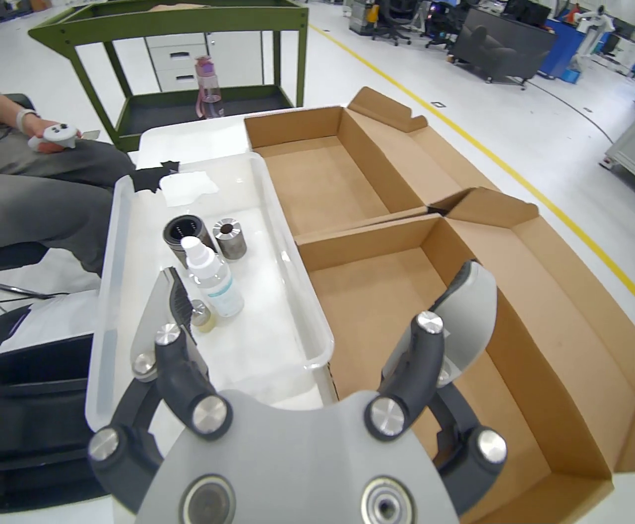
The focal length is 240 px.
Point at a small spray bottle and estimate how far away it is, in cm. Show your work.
Pixel: (215, 280)
Opposite edges: (195, 283), (228, 266)
Apparent size = sqrt((228 - 195)^2 + (283 - 266)^2) = 37 px
Physical size ≈ 3.6 cm
Distance from the camera = focal length * physical size / apparent size = 240 * 3.6 / 37 = 23.4 cm
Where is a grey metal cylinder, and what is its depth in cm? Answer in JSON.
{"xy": [230, 238], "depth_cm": 32.1}
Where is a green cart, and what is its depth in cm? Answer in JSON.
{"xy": [185, 21], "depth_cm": 58.5}
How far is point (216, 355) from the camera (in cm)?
28.5
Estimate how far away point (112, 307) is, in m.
0.222
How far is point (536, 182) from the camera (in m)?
1.540
